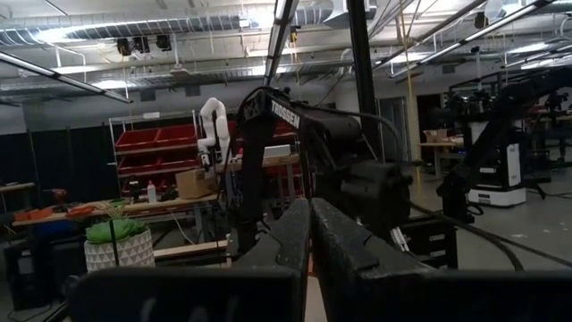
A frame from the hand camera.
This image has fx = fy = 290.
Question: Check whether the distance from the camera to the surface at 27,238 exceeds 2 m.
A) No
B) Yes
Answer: B

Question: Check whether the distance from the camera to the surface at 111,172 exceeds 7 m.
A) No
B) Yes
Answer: A

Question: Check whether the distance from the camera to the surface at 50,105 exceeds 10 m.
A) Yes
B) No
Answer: B

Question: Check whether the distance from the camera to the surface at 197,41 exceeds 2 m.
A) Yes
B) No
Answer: A

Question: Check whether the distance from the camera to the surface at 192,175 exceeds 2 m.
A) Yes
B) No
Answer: A

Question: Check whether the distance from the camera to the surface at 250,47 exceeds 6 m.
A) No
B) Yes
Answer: A

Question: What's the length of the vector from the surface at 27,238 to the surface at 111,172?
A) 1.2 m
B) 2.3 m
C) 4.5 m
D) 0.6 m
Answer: A

